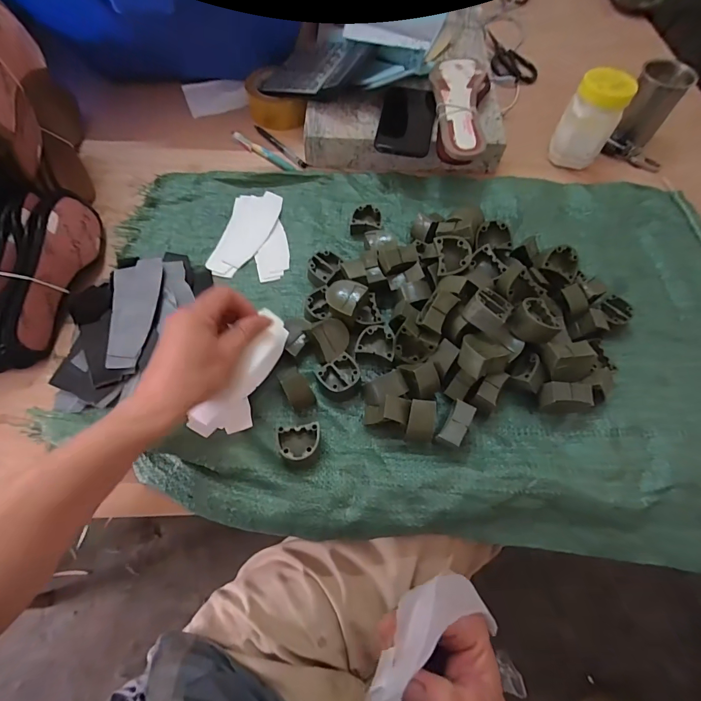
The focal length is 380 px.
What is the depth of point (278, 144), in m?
0.613
